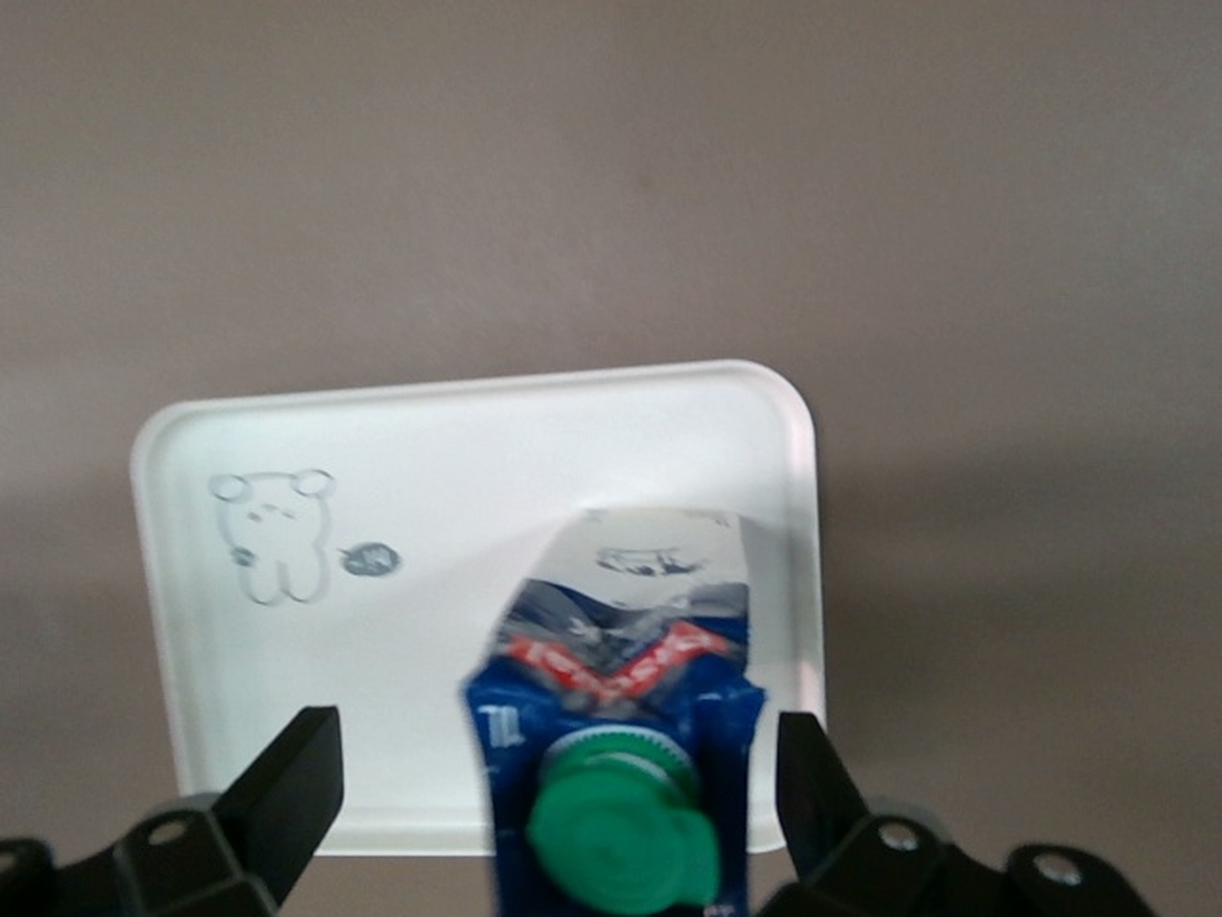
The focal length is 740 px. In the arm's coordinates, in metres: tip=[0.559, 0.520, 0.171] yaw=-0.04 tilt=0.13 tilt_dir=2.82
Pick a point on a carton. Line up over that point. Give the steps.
Carton: at (621, 736)
Where the gripper would land: (567, 730)
Error right in the image ≈ 0.015 m
Error up in the image ≈ 0.010 m
Image right, in the arm's axes = (cos(yaw), sin(yaw)) = (cos(-0.04), sin(-0.04)) = (0.999, -0.040)
Image up, in the arm's axes = (-sin(yaw), cos(yaw)) = (0.040, 0.999)
Move = error right · image right + error up · image up = 0.015 · (0.999, -0.040) + 0.010 · (0.040, 0.999) = (0.015, 0.009) m
Target = tip + move = (0.559, 0.520) + (0.015, 0.009) = (0.574, 0.529) m
Distance to move = √(0.015² + 0.009²) = 0.017 m
Lined up before moving (within 0.02 m)? 0.017 < 0.02, so yes
